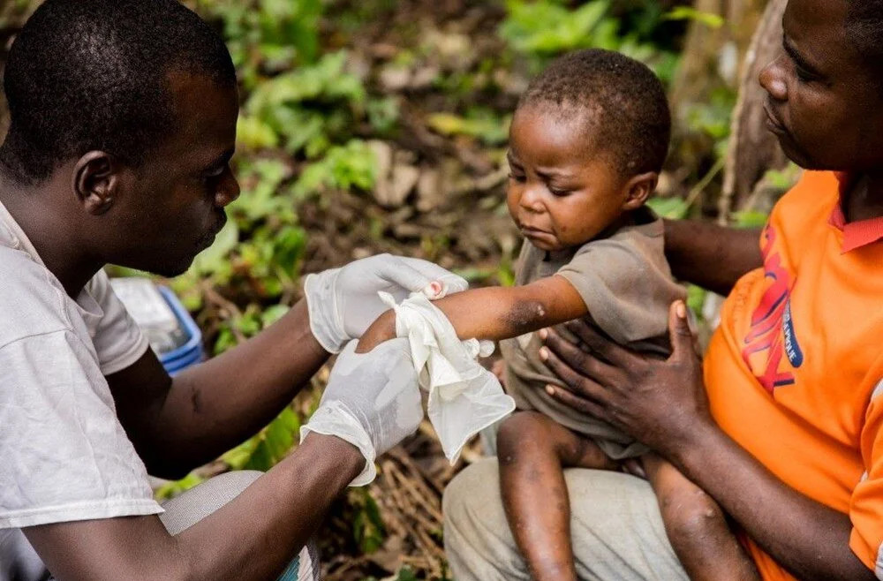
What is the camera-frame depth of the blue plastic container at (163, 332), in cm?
302.0
